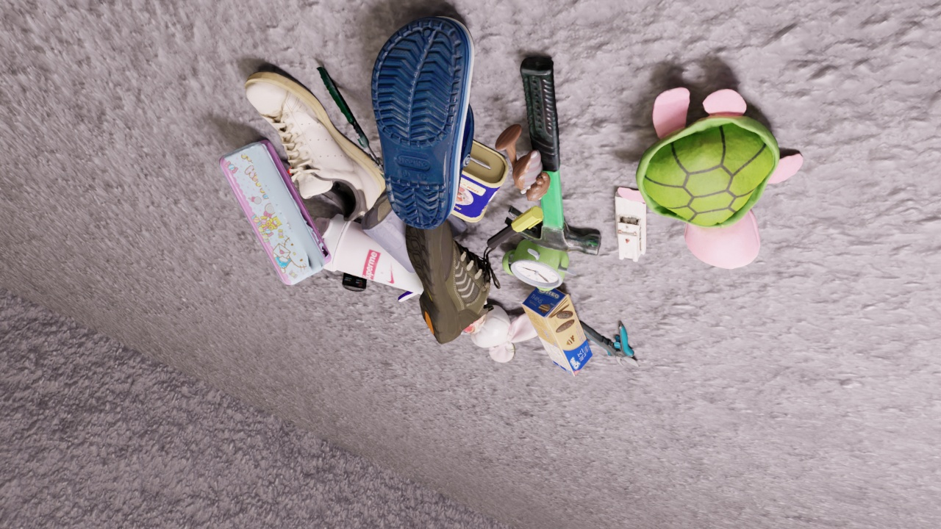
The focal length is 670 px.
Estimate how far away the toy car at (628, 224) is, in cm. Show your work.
Opposite edges: (630, 188), (634, 261)
Physical span across the line of sight ~ 9.3 cm
Span in the image = sqrt((634 - 630)**2 + (261 - 188)**2) = 73 px
Distance from the camera = focal length * physical span / span in the image = 670 * 9.3 / 73 = 85.4 cm
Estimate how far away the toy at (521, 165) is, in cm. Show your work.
Opposite edges: (505, 128), (541, 197)
Physical span across the line of sight ~ 9.0 cm
Span in the image = sqrt((541 - 505)**2 + (197 - 128)**2) = 78 px
Distance from the camera = focal length * physical span / span in the image = 670 * 9.0 / 78 = 77.3 cm
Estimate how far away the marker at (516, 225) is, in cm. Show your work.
Opposite edges: (486, 244), (542, 211)
Physical span across the line of sight ~ 8.8 cm
Span in the image = sqrt((542 - 486)**2 + (244 - 211)**2) = 65 px
Distance from the camera = focal length * physical span / span in the image = 670 * 8.8 / 65 = 90.7 cm
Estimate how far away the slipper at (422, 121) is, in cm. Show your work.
Opposite edges: (424, 17), (420, 229)
Physical span across the line of sight ~ 24.1 cm
Span in the image = sqrt((424 - 420)**2 + (229 - 17)**2) = 212 px
Distance from the camera = focal length * physical span / span in the image = 670 * 24.1 / 212 = 76.2 cm
